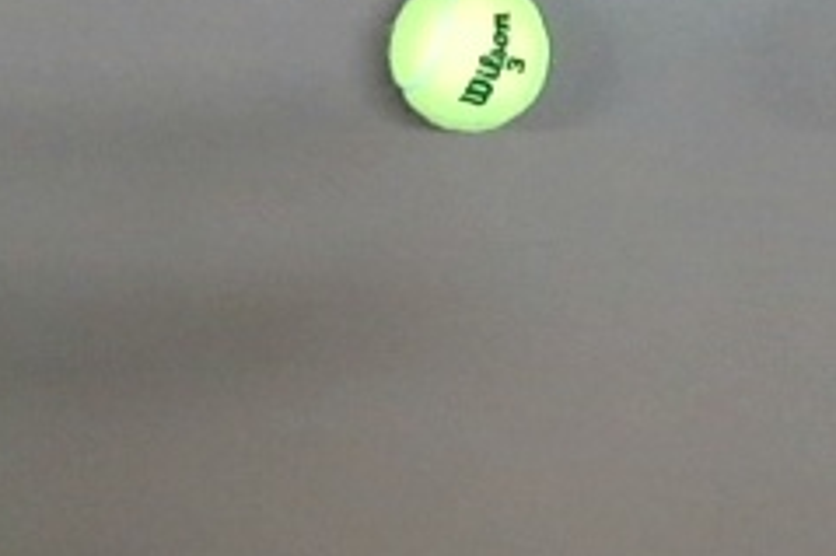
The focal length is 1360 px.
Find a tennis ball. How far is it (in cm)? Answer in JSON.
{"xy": [470, 54], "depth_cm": 54.5}
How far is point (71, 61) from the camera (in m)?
0.604
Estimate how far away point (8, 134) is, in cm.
60.6
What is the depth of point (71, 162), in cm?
60.9
